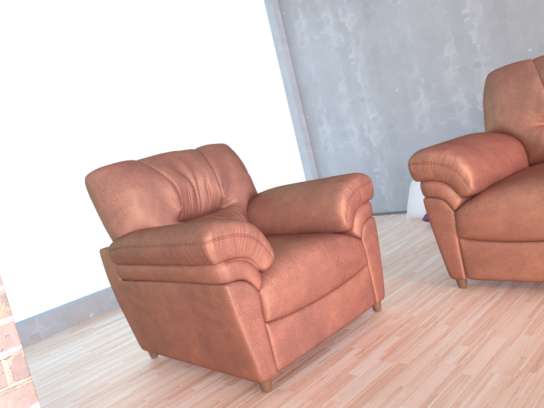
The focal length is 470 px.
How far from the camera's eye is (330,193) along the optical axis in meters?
2.00

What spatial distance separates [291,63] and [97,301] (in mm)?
2931

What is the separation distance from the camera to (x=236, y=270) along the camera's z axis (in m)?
1.53

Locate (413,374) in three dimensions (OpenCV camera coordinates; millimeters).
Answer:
(453, 546, 1512)

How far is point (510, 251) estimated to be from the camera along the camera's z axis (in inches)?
75.3

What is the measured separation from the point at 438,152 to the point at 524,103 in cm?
72

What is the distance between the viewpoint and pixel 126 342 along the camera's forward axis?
8.22 feet

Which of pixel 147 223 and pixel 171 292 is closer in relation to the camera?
pixel 171 292

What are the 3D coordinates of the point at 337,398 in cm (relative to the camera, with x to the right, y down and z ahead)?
(20, 61, 148)

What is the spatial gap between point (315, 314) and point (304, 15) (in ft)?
11.5

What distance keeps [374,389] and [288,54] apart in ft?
12.7

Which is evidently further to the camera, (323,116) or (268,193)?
(323,116)

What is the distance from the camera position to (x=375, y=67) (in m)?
4.10

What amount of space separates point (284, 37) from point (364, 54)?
960 mm

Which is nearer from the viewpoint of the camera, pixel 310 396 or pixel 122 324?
pixel 310 396

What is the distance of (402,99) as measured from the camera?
157 inches

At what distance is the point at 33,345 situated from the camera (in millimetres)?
2879

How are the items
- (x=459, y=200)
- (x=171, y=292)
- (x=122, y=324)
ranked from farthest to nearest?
(x=122, y=324), (x=459, y=200), (x=171, y=292)

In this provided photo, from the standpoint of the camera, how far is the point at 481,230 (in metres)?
1.96

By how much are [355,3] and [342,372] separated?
3414 mm

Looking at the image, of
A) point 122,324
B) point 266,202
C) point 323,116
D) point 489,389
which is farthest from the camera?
point 323,116

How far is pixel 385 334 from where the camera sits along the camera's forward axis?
1.85m

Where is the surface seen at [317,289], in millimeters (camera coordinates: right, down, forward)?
(170, 322, 1768)
